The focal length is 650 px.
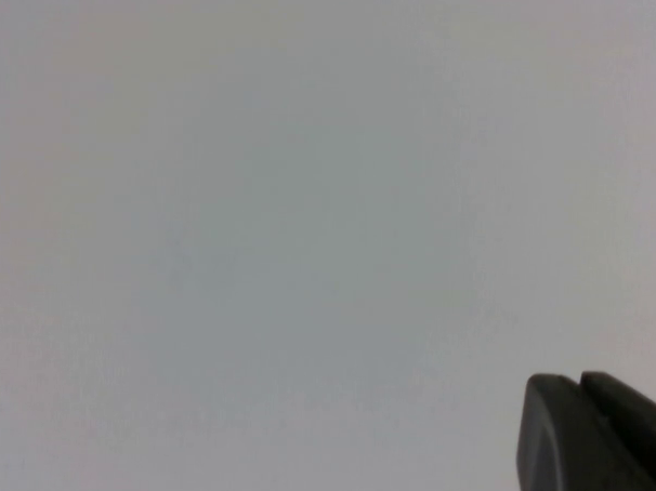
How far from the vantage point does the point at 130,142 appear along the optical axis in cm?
60.5

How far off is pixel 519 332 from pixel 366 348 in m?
0.141

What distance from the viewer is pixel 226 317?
0.588m

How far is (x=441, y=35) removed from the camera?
62.5 cm

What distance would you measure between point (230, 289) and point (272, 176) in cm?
11.2

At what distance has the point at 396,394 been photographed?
585 millimetres

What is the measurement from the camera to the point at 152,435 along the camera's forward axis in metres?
0.570

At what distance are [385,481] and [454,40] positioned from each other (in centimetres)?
41.3

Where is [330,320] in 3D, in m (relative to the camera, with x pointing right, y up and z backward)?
(0.002, -0.069, -0.592)

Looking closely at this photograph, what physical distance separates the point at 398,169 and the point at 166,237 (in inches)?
8.89

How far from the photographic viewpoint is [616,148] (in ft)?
2.031

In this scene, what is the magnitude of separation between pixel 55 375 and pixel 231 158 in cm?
25.0

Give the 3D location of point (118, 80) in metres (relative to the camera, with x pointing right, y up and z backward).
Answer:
(-0.197, 0.155, -0.613)

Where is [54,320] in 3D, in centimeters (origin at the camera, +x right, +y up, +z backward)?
(-24.5, -6.7, -58.3)

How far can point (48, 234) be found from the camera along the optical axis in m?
0.591

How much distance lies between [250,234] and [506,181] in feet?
0.804

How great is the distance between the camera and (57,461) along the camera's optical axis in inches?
22.26

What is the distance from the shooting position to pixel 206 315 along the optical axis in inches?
23.12
